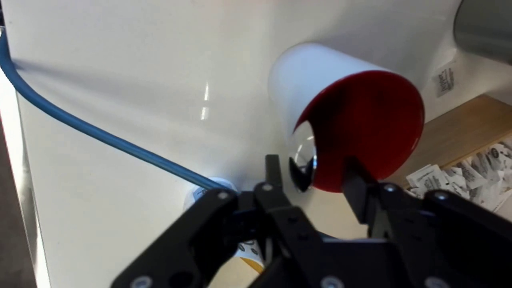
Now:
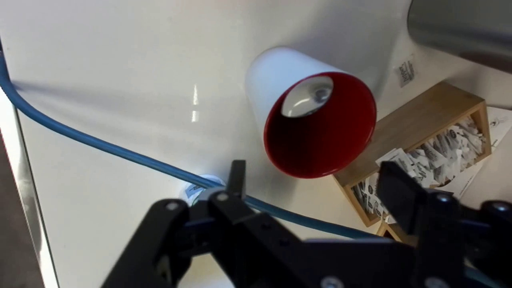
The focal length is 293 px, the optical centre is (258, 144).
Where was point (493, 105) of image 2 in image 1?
out of view
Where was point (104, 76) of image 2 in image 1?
[114, 61]
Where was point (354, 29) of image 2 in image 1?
[394, 28]
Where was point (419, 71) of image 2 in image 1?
[460, 80]
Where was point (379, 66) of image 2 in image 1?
[417, 72]
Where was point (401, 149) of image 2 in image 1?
[436, 165]
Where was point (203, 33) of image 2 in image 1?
[227, 21]
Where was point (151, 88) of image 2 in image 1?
[165, 78]
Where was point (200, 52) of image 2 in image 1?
[221, 42]
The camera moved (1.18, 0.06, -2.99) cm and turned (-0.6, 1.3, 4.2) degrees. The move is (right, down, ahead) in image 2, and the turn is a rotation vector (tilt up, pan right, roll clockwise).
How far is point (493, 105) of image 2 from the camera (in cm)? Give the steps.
Match in image 1: out of view, so can't triangulate
Depth by eye ≈ 40.9 cm
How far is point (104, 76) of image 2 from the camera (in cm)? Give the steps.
Match in image 1: (114, 61)
Lens distortion: small
Without the rotation = (114, 61) rotated by (0.6, -1.3, -4.2) degrees = (99, 68)
Disparity in y = 68 − 76 = -8 px, too small to triangulate
Depth by eye ≈ 26.9 cm
